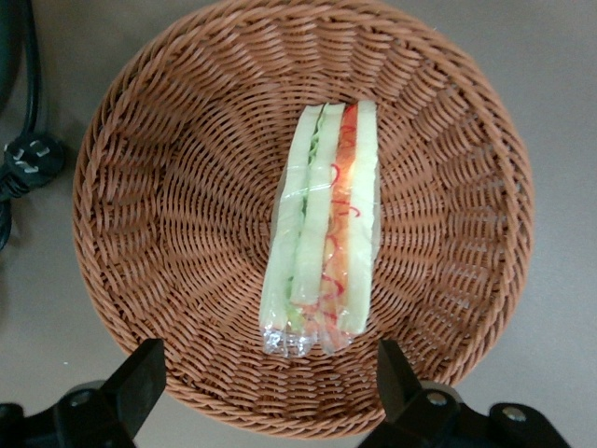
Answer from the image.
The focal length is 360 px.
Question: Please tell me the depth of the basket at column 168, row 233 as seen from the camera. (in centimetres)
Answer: 27.7 cm

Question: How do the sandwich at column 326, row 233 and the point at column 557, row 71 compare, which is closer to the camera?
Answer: the sandwich at column 326, row 233

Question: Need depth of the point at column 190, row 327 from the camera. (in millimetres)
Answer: 286 mm

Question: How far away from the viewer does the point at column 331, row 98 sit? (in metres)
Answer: 0.249 m

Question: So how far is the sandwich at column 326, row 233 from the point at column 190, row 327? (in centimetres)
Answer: 16.6 cm

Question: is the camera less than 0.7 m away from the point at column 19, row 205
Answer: yes

